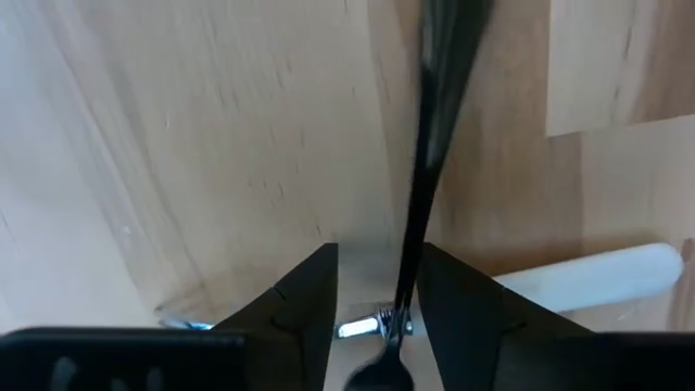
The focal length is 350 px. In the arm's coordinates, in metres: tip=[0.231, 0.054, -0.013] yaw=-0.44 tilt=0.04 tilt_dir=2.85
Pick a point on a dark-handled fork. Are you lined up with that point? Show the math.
Dark-handled fork: at (434, 130)
Spot straight below the gripper: (382, 259)
Error right in the image ≈ 0.012 m
Error up in the image ≈ 0.041 m
Image right, in the arm's axes = (cos(yaw), sin(yaw)) = (cos(-0.44), sin(-0.44)) = (0.905, -0.426)
Image up, in the arm's axes = (-sin(yaw), cos(yaw)) = (0.426, 0.905)
Move = error right * image right + error up * image up = 0.012 * (0.905, -0.426) + 0.041 * (0.426, 0.905) = (0.028, 0.032) m
New position = tip + move = (0.231, 0.054) + (0.028, 0.032) = (0.259, 0.086) m
Length of the move = sqrt(0.028^2 + 0.032^2) = 0.043 m
Lined up (within 0.02 m)? 0.043 >= 0.02, so no
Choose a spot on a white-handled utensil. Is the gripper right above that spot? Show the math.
White-handled utensil: at (608, 273)
Spot straight below the gripper: (382, 259)
Error right in the image ≈ 0.065 m
Error up in the image ≈ 0.001 m
Image right, in the arm's axes = (cos(yaw), sin(yaw)) = (cos(-0.44), sin(-0.44)) = (0.905, -0.426)
Image up, in the arm's axes = (-sin(yaw), cos(yaw)) = (0.426, 0.905)
Move = error right * image right + error up * image up = 0.065 * (0.905, -0.426) + 0.001 * (0.426, 0.905) = (0.059, -0.027) m
New position = tip + move = (0.231, 0.054) + (0.059, -0.027) = (0.290, 0.027) m
Length of the move = sqrt(0.059^2 + (-0.027)^2) = 0.065 m
Lined up (within 0.02 m)? 0.065 >= 0.02, so no
